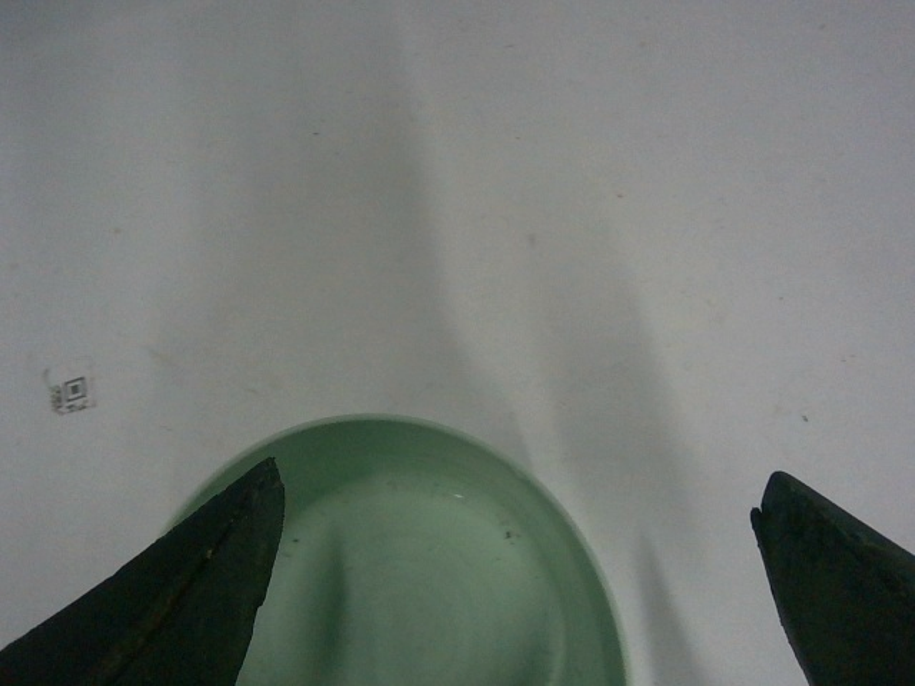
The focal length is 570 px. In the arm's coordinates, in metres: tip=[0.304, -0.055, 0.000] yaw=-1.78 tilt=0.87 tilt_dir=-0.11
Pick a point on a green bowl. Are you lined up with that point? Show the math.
Green bowl: pixel (431, 559)
Going straight down, the gripper lands at: (532, 514)
Offset right in the picture ≈ -0.032 m
Offset up in the picture ≈ -0.014 m
Picture right, in the arm's axes = (cos(yaw), sin(yaw)) = (cos(-1.78), sin(-1.78)) = (-0.208, -0.978)
Picture up, in the arm's axes = (-sin(yaw), cos(yaw)) = (0.978, -0.208)
Move = offset right * picture right + offset up * picture up = -0.032 * (-0.208, -0.978) + (-0.014) * (0.978, -0.208) = (-0.007, 0.034) m
Target = tip + move = (0.304, -0.055) + (-0.007, 0.034) = (0.297, -0.021) m
Length of the move = sqrt((-0.007)^2 + 0.034^2) = 0.035 m
Lined up (within 0.02 m)? 0.035 >= 0.02, so no
